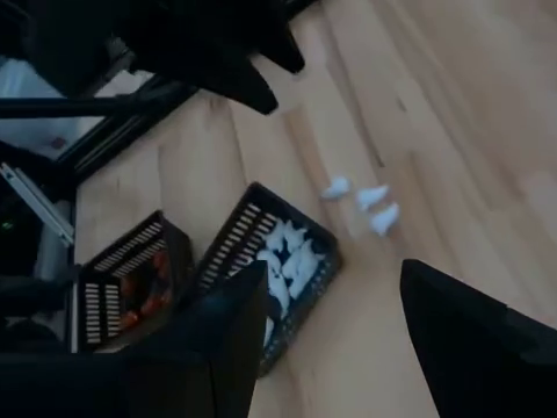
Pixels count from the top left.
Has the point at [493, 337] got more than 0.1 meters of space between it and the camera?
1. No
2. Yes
1.

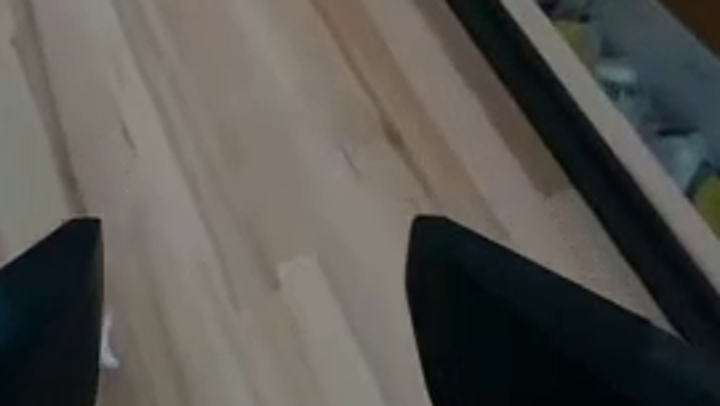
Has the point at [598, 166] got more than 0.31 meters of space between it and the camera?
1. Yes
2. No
1.

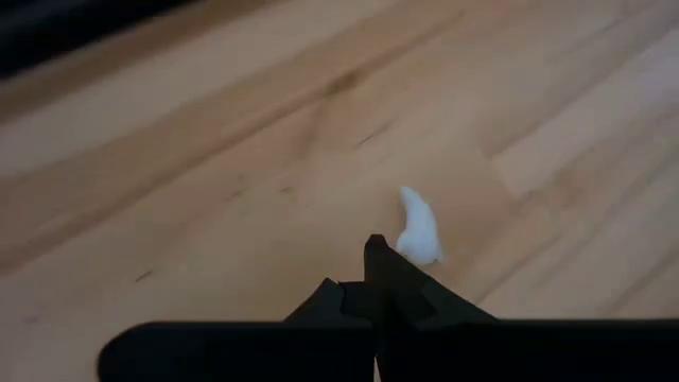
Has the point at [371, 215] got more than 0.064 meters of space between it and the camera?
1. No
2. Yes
2.

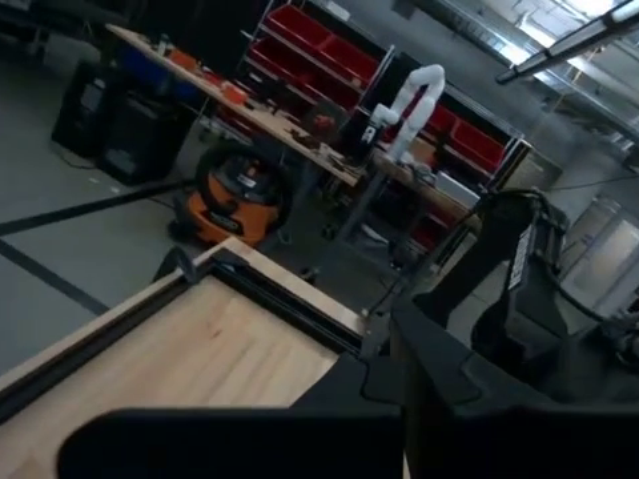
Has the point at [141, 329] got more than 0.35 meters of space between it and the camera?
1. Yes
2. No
1.

